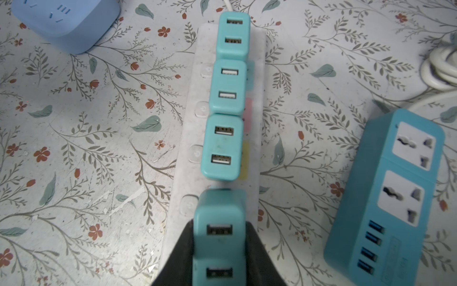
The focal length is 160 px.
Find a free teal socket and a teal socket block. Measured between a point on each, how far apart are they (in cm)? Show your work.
Free teal socket: pixel (227, 93), depth: about 11.5 cm
Teal socket block: pixel (234, 33), depth: about 12.4 cm
Gap across the image: about 4.7 cm
Depth gap = 12.4 - 11.5 = 0.9 cm
Straight-line distance = sqrt(gap across the image^2 + depth gap^2) = sqrt(4.7^2 + 0.9^2) = 4.8 cm
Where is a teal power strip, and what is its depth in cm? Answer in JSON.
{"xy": [373, 247], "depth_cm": 13.0}
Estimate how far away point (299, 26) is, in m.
0.220
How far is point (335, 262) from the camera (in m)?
0.141
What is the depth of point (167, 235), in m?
0.133
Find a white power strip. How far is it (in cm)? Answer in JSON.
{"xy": [191, 183], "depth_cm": 14.3}
